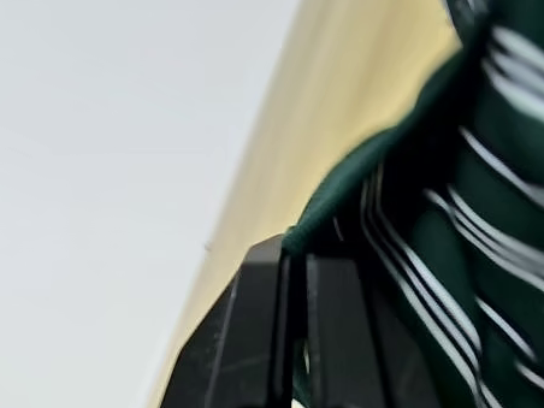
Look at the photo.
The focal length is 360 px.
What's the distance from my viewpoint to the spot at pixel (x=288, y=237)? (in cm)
About 8.6 centimetres
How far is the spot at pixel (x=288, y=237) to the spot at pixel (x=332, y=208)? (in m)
About 0.014 metres
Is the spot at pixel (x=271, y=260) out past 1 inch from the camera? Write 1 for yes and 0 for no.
1
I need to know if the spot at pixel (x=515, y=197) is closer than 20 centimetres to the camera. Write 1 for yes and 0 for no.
1
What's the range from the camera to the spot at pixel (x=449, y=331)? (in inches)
About 3.9 inches
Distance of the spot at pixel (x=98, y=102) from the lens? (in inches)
About 25.8 inches
